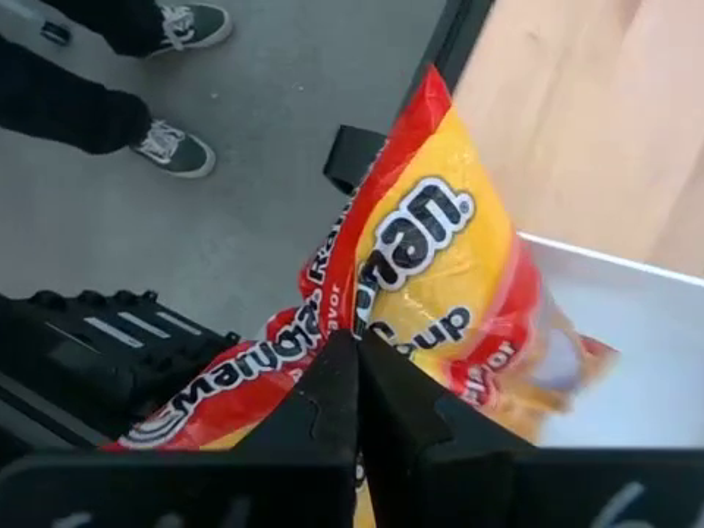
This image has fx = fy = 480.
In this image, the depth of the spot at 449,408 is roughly 2.7 inches.
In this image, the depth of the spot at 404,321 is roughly 4.1 inches.
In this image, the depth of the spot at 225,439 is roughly 4.2 inches.
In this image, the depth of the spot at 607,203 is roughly 8.0 inches.
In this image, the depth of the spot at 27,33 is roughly 42.8 inches.
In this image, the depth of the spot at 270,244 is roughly 39.0 inches.
